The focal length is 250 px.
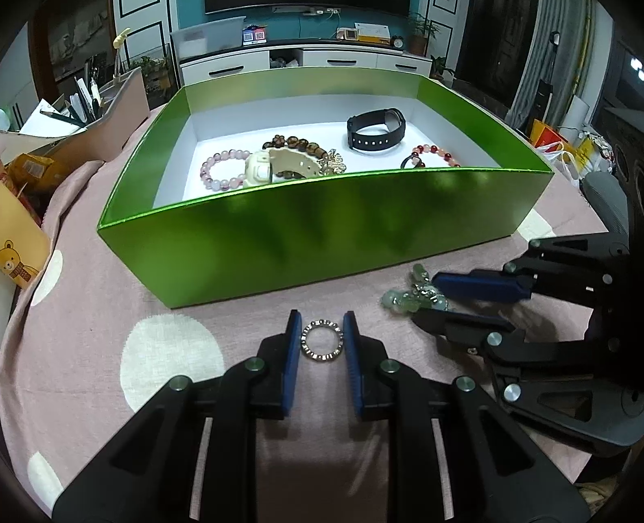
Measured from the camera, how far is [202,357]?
11.6 centimetres

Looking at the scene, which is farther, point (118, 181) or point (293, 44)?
point (293, 44)

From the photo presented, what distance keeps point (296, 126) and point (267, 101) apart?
0.151 feet

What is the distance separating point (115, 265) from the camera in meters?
0.143

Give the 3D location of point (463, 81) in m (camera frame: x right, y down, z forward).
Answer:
(1.624, -2.028, 1.939)

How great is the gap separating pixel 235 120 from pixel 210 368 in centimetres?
24.3

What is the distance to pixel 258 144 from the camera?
23.0cm

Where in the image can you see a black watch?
[375, 129]

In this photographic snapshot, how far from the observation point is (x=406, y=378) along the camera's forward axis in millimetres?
73

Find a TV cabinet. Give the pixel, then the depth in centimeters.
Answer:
(321,58), 135.5 centimeters

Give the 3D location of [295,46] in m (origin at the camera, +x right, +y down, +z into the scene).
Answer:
(-0.177, -1.473, 1.233)

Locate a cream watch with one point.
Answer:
(272, 167)

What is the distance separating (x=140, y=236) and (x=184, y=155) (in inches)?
6.03

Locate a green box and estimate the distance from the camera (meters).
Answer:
(321, 224), 0.103 meters

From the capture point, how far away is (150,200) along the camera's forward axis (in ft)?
0.395

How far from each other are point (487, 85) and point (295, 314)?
315.0cm

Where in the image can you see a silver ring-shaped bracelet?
(321, 339)

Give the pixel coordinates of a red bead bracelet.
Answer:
(437, 155)

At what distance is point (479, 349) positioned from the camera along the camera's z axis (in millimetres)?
94

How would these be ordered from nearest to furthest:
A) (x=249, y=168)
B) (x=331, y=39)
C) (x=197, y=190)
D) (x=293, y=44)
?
(x=249, y=168)
(x=197, y=190)
(x=293, y=44)
(x=331, y=39)

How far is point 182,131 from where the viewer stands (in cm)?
18.3

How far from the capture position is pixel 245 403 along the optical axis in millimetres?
63

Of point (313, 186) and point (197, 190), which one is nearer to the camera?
point (313, 186)
